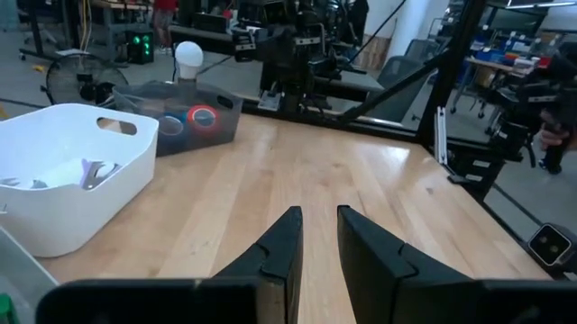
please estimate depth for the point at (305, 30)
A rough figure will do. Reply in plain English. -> I'd say 55cm.
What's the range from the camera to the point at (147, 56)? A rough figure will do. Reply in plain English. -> Looks like 447cm.
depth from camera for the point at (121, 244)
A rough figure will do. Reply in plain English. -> That's 30cm.
